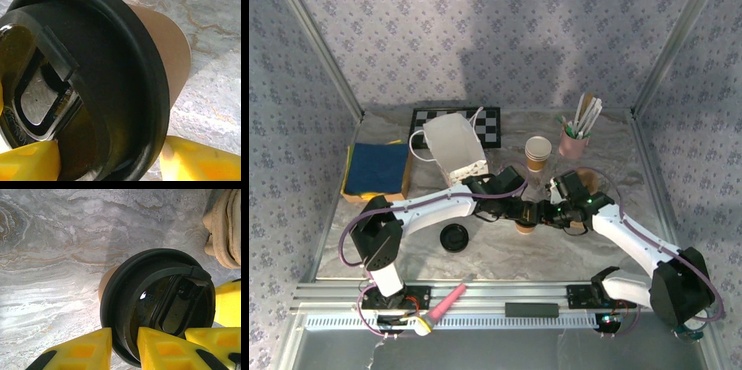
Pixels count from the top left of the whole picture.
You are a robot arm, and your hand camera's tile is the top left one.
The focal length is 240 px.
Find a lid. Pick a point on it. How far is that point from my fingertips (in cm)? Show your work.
Where the fingertips would meet: pixel (109, 148), depth: about 9.3 cm
Lid: pixel (93, 88), depth: about 7.1 cm
Forward = object depth - fingertip depth = 7.1 - 9.3 = -2.2 cm
Right of the fingertips: about -0.5 cm
Down from the fingertips: about -2.6 cm
Distance = sqrt(forward^2 + right^2 + down^2) = sqrt((-2.2)^2 + (-0.5)^2 + (-2.6)^2) = 3.4 cm
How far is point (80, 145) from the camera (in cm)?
8.6
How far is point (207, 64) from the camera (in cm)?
15.4
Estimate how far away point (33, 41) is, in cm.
8.1
